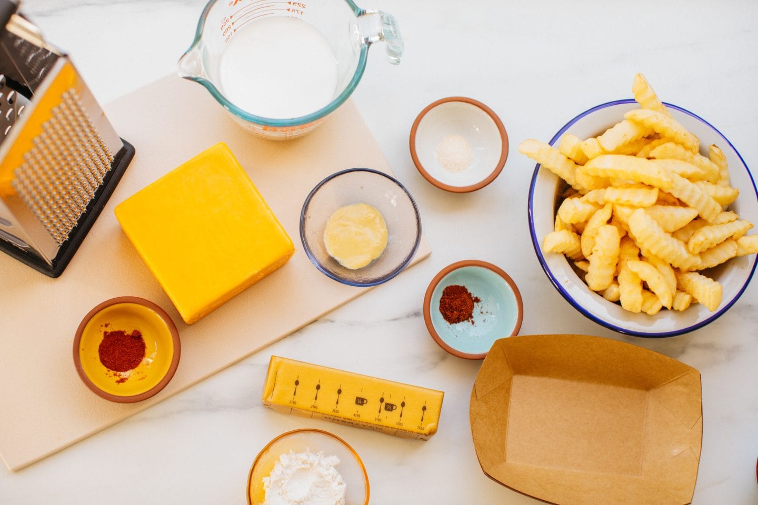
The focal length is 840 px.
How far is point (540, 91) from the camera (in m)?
0.63
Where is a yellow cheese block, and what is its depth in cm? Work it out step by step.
Location: (205, 232)
Opposite edges: (155, 182), (255, 282)
Size in the image = sqrt((255 - 155)^2 + (282 - 182)^2) = 141 px
True size ≈ 9.1 cm
Depth = focal length * true size / size in the image = 840 * 9.1 / 141 = 54.2 cm
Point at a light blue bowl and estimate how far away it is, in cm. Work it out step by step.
Location: (485, 311)
Opposite edges: (441, 346), (506, 273)
Size in the image = sqrt((506 - 441)^2 + (346 - 273)^2) = 98 px
True size ≈ 7.0 cm
Depth = focal length * true size / size in the image = 840 * 7.0 / 98 = 60.0 cm
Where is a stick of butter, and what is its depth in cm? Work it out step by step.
Location: (352, 398)
Opposite edges: (266, 380), (439, 416)
Size in the image = sqrt((439 - 266)^2 + (416 - 380)^2) = 177 px
True size ≈ 11.9 cm
Depth = focal length * true size / size in the image = 840 * 11.9 / 177 = 56.5 cm
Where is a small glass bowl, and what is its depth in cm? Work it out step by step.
Location: (370, 195)
Opposite edges: (306, 200), (417, 246)
Size in the image = sqrt((417 - 306)^2 + (246 - 200)^2) = 120 px
True size ≈ 8.4 cm
Depth = focal length * true size / size in the image = 840 * 8.4 / 120 = 58.8 cm
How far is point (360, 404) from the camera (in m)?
0.57
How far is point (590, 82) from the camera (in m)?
0.63
